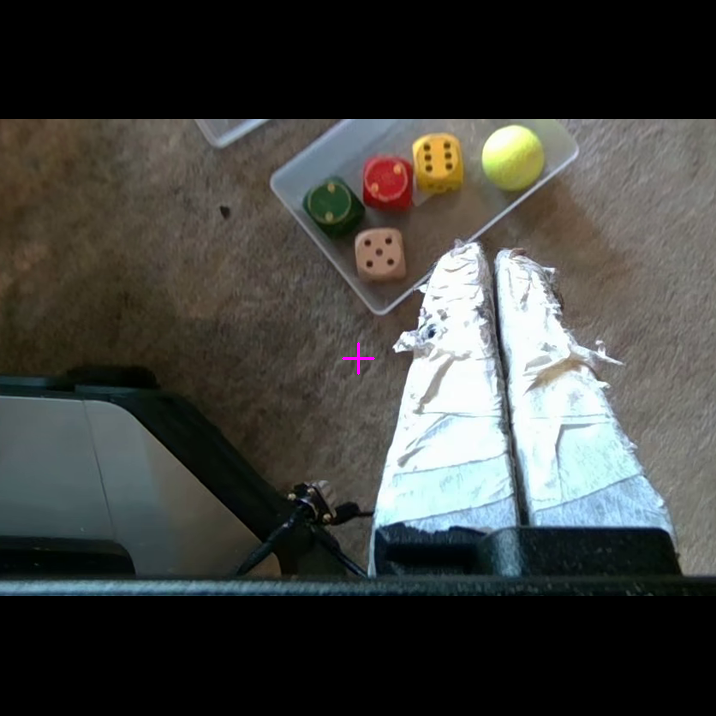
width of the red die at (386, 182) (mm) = 53
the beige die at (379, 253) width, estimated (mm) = 51
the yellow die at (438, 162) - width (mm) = 52
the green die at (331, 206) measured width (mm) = 50
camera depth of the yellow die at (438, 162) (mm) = 579
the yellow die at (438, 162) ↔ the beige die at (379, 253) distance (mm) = 114
